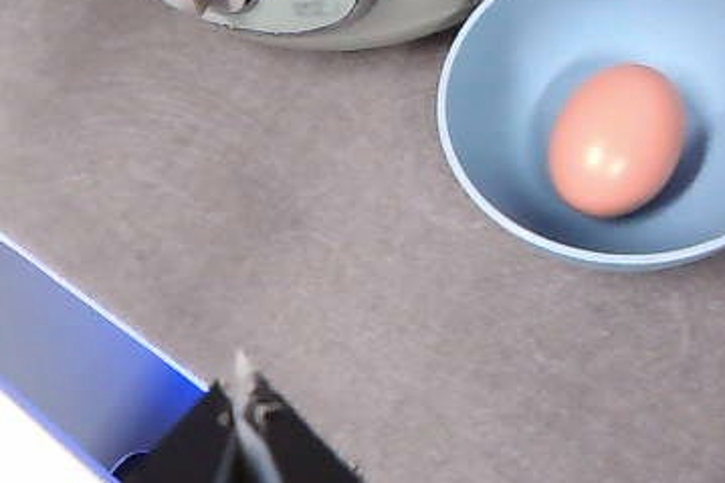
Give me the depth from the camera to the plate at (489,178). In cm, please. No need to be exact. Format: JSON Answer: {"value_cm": 33}
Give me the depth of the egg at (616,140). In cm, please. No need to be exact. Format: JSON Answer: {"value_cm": 31}
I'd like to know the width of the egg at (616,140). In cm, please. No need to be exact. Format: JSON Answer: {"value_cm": 4}
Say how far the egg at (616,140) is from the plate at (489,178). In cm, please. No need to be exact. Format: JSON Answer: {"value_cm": 4}
